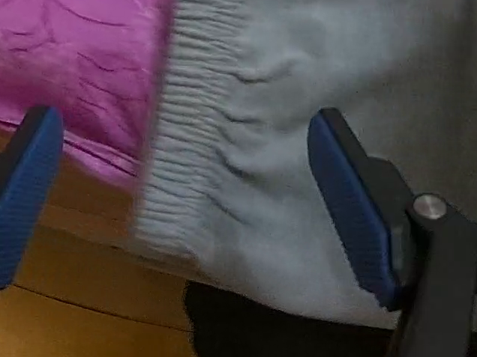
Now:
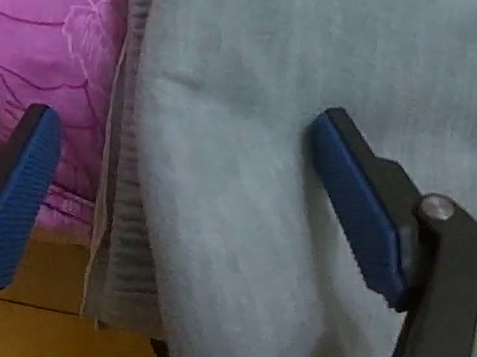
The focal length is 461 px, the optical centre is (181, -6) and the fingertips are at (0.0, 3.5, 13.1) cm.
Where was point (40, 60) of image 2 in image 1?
[106, 49]
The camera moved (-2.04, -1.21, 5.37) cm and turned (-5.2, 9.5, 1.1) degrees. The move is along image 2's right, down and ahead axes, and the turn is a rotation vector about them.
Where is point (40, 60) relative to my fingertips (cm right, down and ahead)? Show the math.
In image 1: (106, 49)
Lens distortion: small
Corrected for the turn = (106, 49) rotated by (5.2, -9.5, -1.1) degrees = (26, 10)
Shift in y = 10 - 60 = -50 px
Pixels from centre = 10 - (-6) = 16 px
Depth = (focal length × move down - pixels from centre × move ahead) / shift = (461 × (-1.21) - 16 × 5.37) / (-50) = (-557.81 - 85.92) / (-50) = -643.73 / (-50) = 12.9 cm
Right of the camera ≈ -4.1 cm
Down from the camera ≈ 1.9 cm
From the fingertips = (right, down, depth) - fingertips = (-4.1, 1.9, 12.9) - (0.0, 3.5, 13.1) = (-4.1, -1.6, -0.2) cm
Is that point where the fingertips would close? maybe
